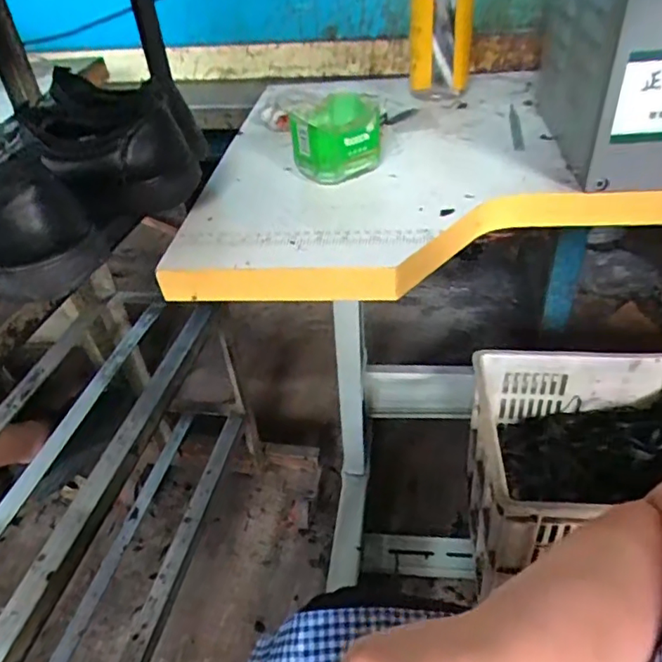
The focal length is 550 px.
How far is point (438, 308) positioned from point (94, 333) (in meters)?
1.048

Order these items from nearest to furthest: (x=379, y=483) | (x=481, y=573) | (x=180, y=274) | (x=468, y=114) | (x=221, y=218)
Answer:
1. (x=180, y=274)
2. (x=221, y=218)
3. (x=468, y=114)
4. (x=481, y=573)
5. (x=379, y=483)

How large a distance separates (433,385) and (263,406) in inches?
20.11

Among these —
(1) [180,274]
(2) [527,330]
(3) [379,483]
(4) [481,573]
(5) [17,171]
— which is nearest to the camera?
(5) [17,171]

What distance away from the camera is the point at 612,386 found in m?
1.017

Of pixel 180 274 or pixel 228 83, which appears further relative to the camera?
pixel 228 83

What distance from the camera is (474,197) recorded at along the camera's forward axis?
56.7 cm

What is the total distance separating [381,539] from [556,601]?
2.847 ft

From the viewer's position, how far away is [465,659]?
211 millimetres

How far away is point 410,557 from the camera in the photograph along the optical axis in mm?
1050

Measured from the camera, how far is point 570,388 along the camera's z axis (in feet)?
3.419

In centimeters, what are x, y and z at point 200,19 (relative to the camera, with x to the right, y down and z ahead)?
(-29.7, -71.0, 124.6)

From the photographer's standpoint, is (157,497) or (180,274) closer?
(180,274)

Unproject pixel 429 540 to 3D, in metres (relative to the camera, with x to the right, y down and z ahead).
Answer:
(0.192, 0.407, 1.062)

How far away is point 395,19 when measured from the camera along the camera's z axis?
1103mm

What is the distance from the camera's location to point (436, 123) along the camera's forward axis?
29.45 inches

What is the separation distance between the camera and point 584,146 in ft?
2.045

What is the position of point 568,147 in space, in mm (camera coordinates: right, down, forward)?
(272, -211, 627)

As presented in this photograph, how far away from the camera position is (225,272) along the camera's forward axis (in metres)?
0.508

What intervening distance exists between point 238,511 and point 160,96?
0.902 metres

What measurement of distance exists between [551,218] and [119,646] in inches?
39.34

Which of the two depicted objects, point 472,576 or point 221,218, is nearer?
point 221,218

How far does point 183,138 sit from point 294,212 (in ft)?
0.437
